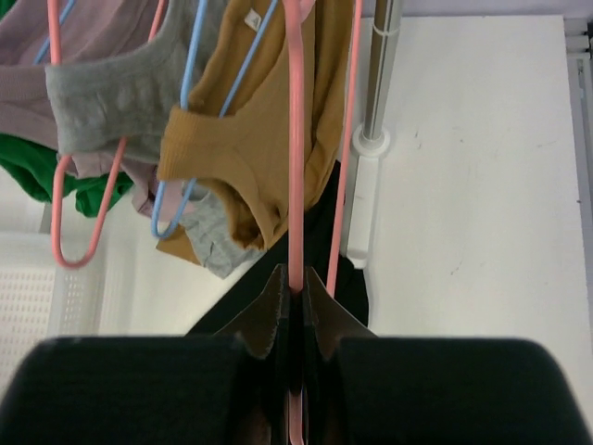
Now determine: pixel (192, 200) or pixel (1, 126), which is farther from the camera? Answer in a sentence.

Pixel (192, 200) sits farther back.

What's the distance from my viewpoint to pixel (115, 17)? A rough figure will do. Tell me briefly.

Close to 0.31 m.

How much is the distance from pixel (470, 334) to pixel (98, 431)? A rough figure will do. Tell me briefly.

Roughly 0.54 m.

